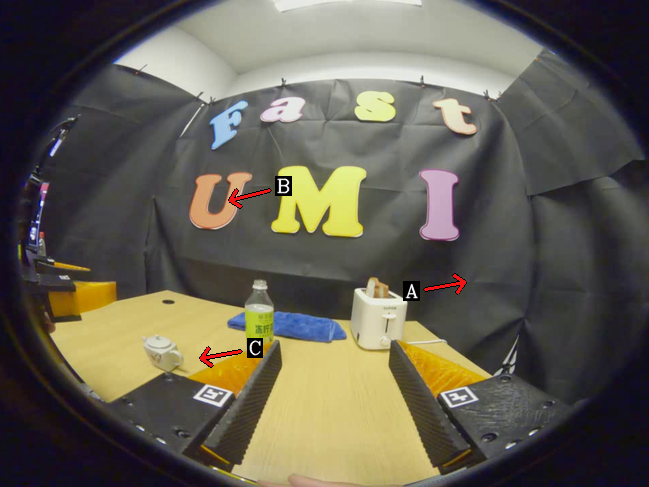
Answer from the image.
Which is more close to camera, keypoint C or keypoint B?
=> keypoint C
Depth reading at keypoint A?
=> 67cm
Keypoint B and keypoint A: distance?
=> 108cm
